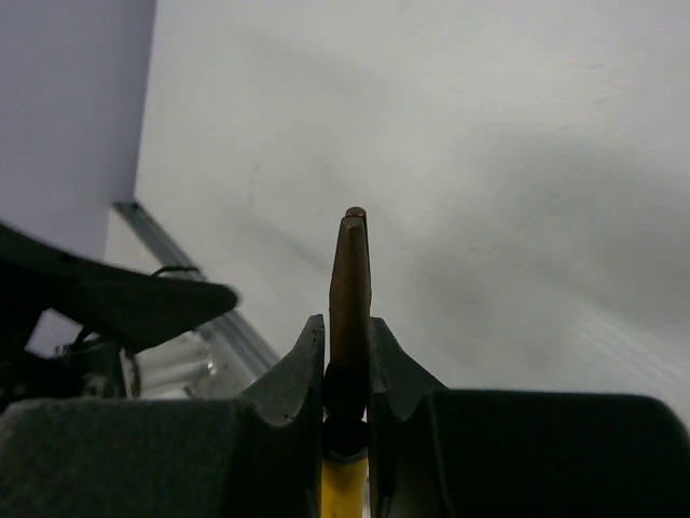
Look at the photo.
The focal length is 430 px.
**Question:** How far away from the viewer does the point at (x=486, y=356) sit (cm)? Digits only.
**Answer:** 25.2

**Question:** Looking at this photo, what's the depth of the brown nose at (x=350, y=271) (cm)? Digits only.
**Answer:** 11.0

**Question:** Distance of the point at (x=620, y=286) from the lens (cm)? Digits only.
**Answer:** 20.3

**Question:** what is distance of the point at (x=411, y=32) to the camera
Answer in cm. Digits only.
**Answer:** 26.4

